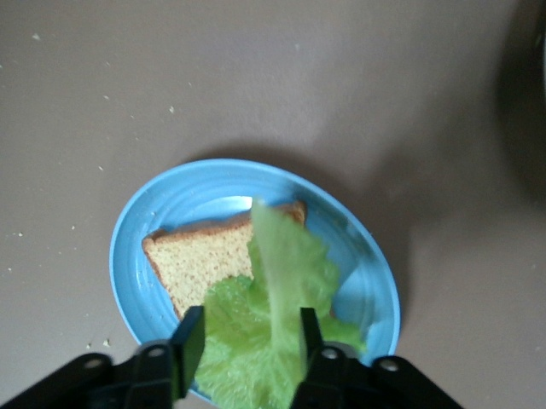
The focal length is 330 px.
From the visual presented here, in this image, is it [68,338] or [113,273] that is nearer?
[113,273]

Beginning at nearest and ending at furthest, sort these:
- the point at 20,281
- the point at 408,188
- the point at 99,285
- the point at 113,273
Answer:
the point at 408,188, the point at 113,273, the point at 99,285, the point at 20,281

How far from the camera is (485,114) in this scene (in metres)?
0.165

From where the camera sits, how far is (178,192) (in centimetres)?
21.1

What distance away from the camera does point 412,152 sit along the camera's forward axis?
0.596 feet

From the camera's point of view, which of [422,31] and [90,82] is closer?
[422,31]

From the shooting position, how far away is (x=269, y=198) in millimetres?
203

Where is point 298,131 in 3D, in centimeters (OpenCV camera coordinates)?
(1.4, -4.4, 19.5)

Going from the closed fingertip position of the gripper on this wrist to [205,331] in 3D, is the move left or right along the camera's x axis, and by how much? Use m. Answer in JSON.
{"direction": "left", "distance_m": 0.024}

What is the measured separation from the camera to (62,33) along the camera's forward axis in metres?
0.213

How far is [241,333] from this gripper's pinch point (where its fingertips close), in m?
0.023

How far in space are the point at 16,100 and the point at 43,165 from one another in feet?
0.163

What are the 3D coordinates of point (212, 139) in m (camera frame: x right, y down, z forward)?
(-0.040, -0.043, 0.211)

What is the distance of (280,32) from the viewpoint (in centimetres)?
17.8

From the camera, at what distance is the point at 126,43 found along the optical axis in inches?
8.00

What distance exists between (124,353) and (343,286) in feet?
0.760

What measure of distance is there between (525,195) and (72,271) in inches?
13.32

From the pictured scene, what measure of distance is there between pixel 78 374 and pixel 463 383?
23.7cm

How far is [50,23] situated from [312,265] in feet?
0.742

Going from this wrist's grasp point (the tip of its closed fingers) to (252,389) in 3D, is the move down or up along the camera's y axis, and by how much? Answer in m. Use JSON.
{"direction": "down", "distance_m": 0.040}

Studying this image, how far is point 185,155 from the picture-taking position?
22.0cm

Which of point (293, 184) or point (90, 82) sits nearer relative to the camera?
point (293, 184)

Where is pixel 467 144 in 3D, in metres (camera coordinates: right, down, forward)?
(0.101, -0.032, 0.172)

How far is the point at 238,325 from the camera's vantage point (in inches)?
7.29

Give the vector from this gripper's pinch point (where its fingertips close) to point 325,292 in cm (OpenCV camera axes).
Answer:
(3.7, -1.5, 0.7)

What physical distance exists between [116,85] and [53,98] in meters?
0.056

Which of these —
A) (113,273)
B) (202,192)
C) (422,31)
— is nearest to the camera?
(422,31)
